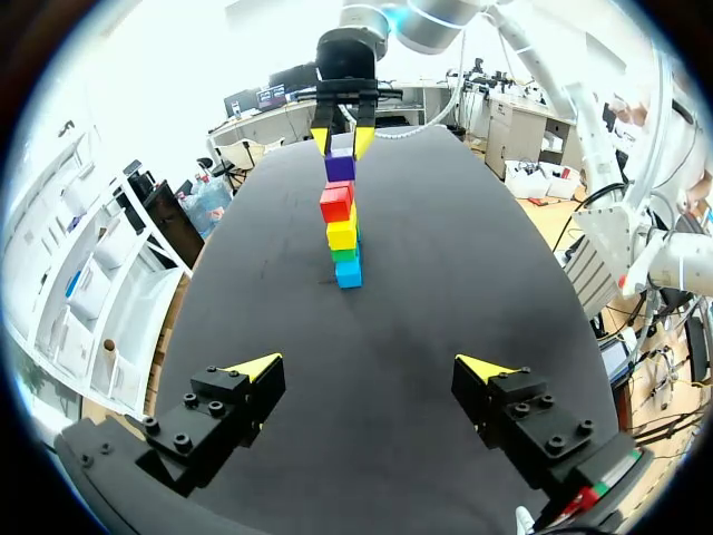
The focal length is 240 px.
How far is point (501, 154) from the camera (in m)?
1.652
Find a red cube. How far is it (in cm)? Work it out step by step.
Location: (335, 203)
Endpoints: (320, 206), (350, 204)
Apparent span = sqrt((350 - 320)**2 + (206 - 204)**2) = 30 px
True span ~ 3.4 cm
Distance from the camera = focal length * true span / apparent span = 240 * 3.4 / 30 = 27.2 cm
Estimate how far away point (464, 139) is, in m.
2.251
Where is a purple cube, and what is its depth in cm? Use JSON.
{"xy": [340, 158], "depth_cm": 23.0}
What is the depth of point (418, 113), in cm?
241.9
